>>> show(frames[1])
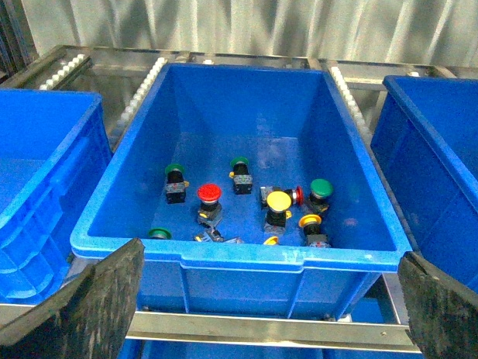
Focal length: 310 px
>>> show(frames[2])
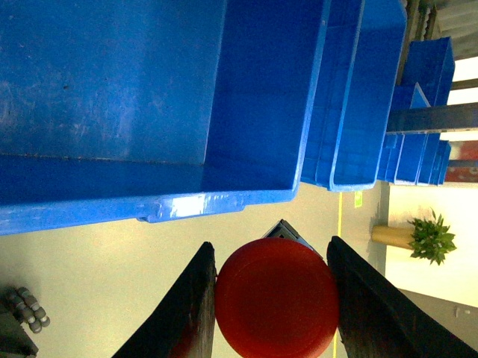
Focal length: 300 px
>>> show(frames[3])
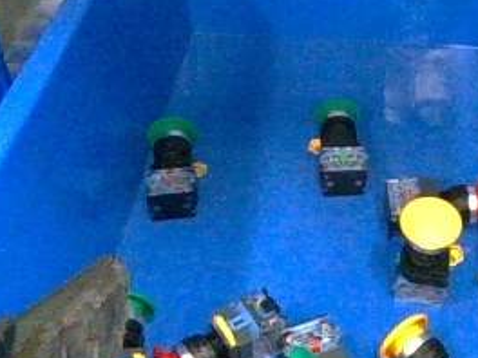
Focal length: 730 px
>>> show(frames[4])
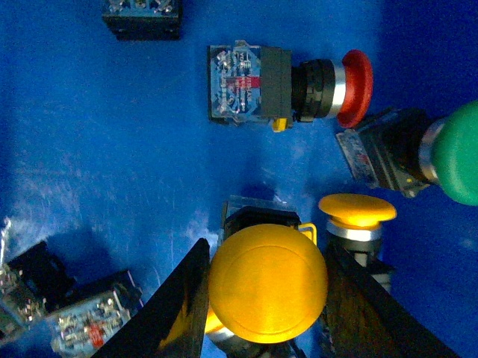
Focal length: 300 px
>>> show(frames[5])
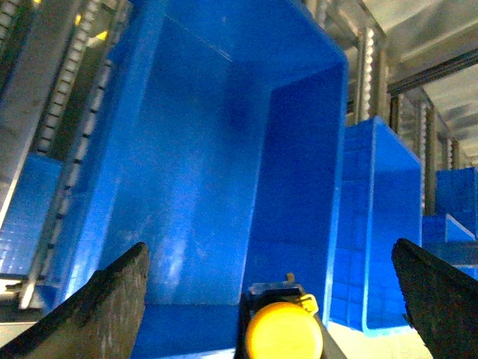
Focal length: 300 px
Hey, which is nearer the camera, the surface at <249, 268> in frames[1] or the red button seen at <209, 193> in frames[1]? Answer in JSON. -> {"value": "surface at <249, 268> in frames[1]"}
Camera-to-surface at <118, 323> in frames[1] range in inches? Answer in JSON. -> {"value_in": 3.4}
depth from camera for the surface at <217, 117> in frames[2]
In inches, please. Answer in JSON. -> {"value_in": 18.5}
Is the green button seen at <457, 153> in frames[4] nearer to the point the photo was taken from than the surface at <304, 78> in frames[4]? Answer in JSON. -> {"value": true}
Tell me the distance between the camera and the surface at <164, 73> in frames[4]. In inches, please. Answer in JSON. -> {"value_in": 6.2}
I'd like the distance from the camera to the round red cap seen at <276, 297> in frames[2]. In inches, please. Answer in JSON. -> {"value_in": 3.3}
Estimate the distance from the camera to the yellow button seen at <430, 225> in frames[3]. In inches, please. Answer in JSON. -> {"value_in": 17.8}
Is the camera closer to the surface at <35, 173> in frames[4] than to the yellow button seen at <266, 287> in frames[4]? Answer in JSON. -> {"value": false}
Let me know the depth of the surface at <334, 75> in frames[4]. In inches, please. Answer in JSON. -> {"value_in": 5.4}
